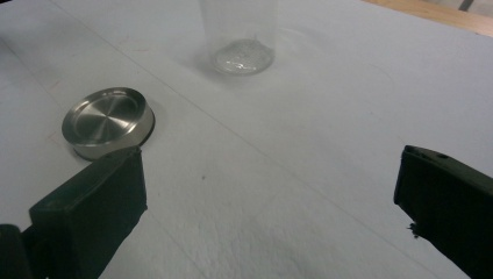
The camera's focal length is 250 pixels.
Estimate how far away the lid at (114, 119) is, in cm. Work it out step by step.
Actual size ≈ 7.3 cm
Edges: (63, 135), (150, 108)
Size in pixels = √((150 − 63)² + (135 − 108)²) = 91 px
Depth = focal length × actual size / size in pixels = 250 × 7.3 / 91 = 20.1 cm
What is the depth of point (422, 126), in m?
0.216
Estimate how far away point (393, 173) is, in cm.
18.9
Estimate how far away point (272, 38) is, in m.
0.268
